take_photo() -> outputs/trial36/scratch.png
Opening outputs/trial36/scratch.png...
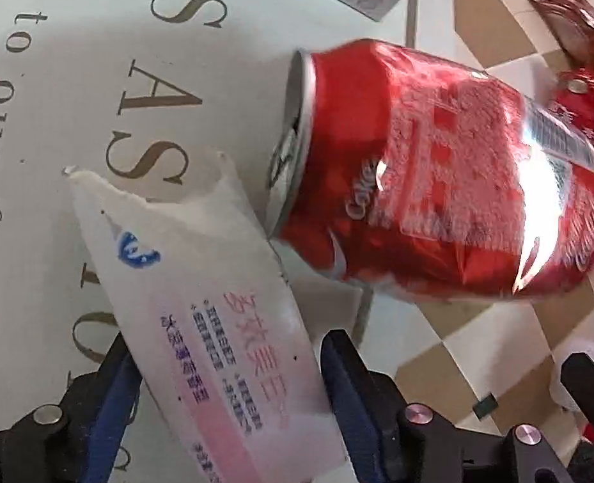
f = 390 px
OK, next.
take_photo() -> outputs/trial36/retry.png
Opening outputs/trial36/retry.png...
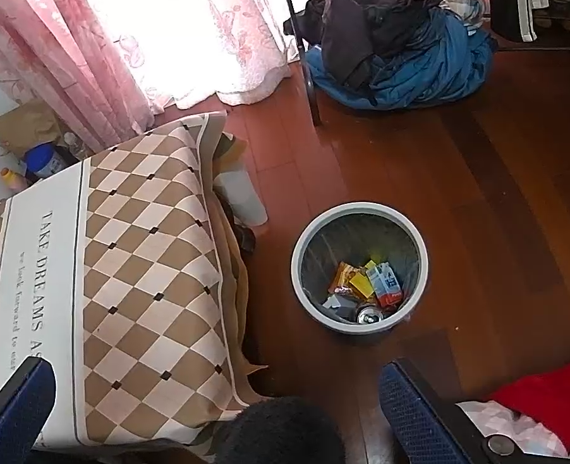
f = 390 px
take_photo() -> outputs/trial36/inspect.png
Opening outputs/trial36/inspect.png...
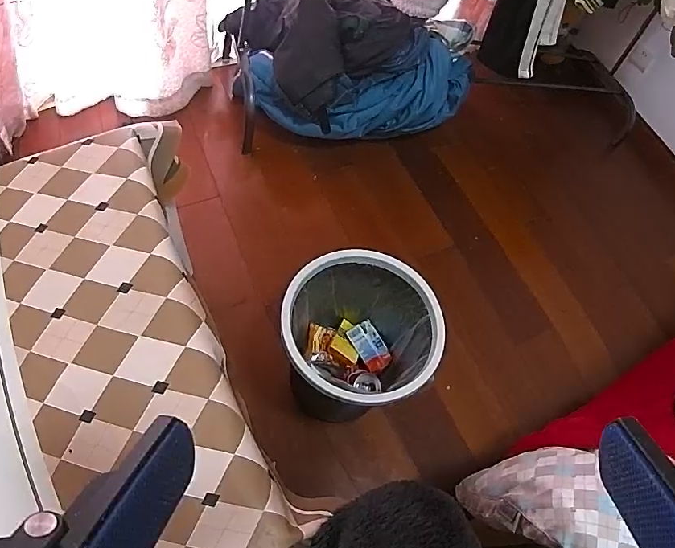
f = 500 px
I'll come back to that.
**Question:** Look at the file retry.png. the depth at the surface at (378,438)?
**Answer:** 73.5 centimetres or so.

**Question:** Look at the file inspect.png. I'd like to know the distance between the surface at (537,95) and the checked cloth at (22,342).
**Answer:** Roughly 169.4 centimetres in a straight line.

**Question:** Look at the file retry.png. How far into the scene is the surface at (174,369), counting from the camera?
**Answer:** Roughly 46.6 centimetres.

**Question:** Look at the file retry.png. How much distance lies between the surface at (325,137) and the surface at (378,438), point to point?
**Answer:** 83.6 centimetres

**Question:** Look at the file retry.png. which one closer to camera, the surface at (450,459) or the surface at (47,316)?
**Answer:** That would be the surface at (450,459).

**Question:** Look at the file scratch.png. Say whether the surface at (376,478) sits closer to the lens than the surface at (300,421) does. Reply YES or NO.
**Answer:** YES

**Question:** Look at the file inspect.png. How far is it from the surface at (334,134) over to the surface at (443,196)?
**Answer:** Close to 31.6 centimetres.

